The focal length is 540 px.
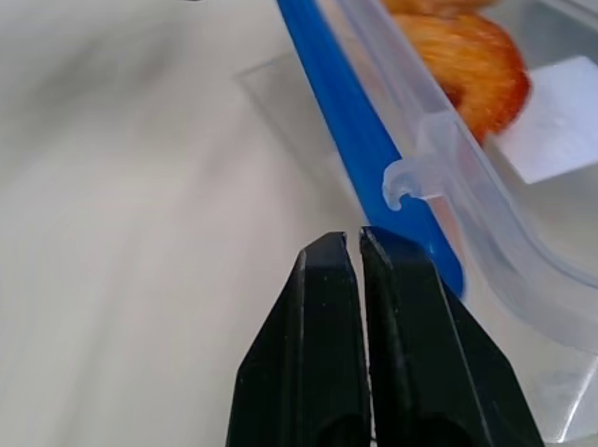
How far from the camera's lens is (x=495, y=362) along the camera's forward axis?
6.4 centimetres

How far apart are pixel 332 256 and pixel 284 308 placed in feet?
0.040

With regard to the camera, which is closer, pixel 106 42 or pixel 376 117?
pixel 376 117

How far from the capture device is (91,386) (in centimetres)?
17.1

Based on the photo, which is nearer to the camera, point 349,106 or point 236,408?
point 236,408

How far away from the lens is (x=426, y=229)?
0.328ft

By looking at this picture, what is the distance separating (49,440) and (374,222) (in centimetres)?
12.3

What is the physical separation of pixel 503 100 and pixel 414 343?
130 millimetres

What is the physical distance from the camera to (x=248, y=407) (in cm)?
6.2

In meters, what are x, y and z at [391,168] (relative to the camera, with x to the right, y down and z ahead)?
(0.018, -0.011, 0.104)

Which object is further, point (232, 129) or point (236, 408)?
point (232, 129)

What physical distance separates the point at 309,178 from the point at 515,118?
79 mm

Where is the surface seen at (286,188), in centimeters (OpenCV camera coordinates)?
(-0.5, -1.4, 21.0)

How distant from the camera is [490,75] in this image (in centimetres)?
17.1

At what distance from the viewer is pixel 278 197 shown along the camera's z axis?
0.681 ft

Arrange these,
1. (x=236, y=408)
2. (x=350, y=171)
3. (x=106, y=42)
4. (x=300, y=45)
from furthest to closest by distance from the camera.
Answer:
(x=106, y=42) > (x=300, y=45) > (x=350, y=171) > (x=236, y=408)

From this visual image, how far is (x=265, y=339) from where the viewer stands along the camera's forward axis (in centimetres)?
7.0

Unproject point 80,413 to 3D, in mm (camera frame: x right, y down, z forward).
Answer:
(-66, 58, 166)

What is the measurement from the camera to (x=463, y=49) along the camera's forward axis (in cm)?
17.8

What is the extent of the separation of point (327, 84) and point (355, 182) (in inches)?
1.46

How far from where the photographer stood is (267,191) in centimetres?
21.1

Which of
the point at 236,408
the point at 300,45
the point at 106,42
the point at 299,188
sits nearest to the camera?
the point at 236,408
